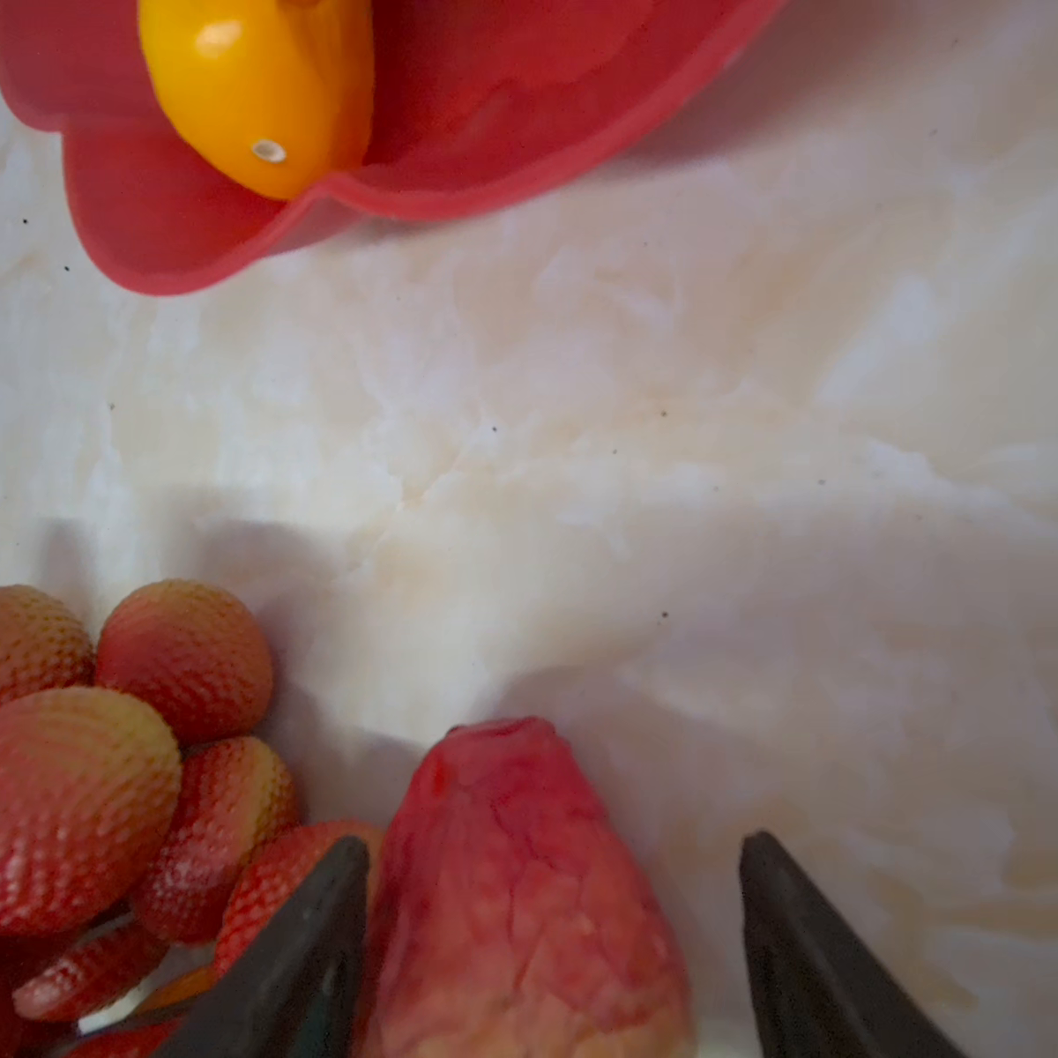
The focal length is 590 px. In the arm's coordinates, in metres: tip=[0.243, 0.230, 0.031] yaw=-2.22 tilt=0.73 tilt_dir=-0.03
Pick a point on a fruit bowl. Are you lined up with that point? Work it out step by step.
Fruit bowl: at (512, 90)
Spot straight below the gripper: (544, 869)
Error right in the image ≈ -0.017 m
Error up in the image ≈ 0.148 m
Image right, in the arm's axes = (cos(yaw), sin(yaw)) = (cos(-2.22), sin(-2.22)) = (-0.605, -0.797)
Image up, in the arm's axes = (-sin(yaw), cos(yaw)) = (0.797, -0.605)
Move = error right × image right + error up × image up = -0.017 × (-0.605, -0.797) + 0.148 × (0.797, -0.605) = (0.128, -0.076) m
Goal = tip + move = (0.243, 0.230) + (0.128, -0.076) = (0.371, 0.154) m
Length of the move = √(0.128² + (-0.076)²) = 0.149 m
Lined up (within 0.02 m)? 0.149 ≥ 0.02, so no
